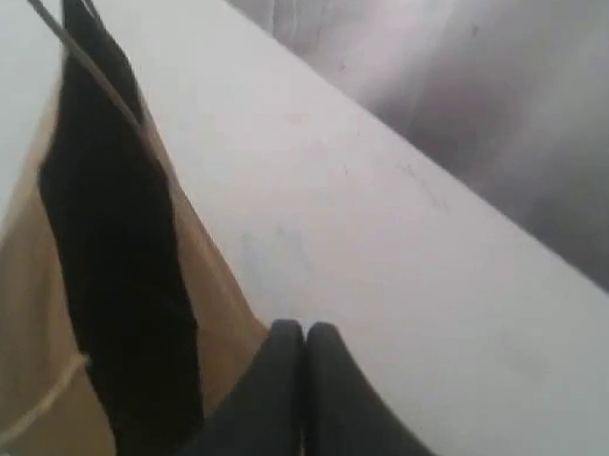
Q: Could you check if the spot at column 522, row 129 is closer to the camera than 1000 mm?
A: yes
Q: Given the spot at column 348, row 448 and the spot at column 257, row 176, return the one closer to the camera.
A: spot at column 348, row 448
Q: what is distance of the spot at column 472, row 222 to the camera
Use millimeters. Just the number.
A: 541
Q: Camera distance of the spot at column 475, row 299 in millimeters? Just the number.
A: 503
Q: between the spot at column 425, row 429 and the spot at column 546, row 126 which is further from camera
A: spot at column 546, row 126
